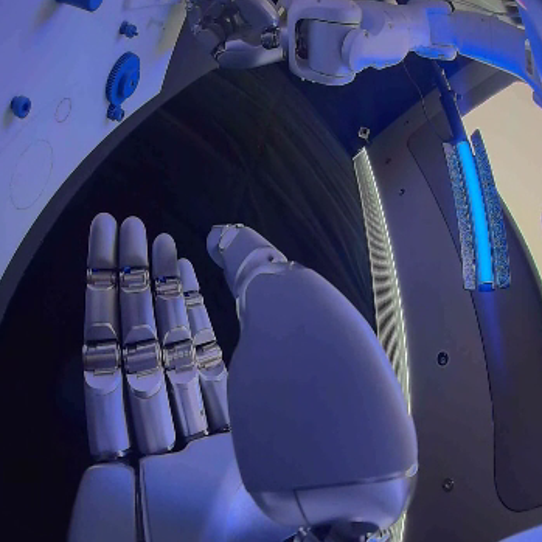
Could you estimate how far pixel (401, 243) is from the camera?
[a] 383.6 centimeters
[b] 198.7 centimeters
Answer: b
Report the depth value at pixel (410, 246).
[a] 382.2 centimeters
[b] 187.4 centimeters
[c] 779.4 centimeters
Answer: b
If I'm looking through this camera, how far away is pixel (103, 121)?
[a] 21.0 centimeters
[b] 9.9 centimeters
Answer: a
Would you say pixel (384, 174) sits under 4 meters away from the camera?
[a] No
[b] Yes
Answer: b
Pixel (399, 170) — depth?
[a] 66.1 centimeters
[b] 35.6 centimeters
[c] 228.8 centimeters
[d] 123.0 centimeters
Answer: c
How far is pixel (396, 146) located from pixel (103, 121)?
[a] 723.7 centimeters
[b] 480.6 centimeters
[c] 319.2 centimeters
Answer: c
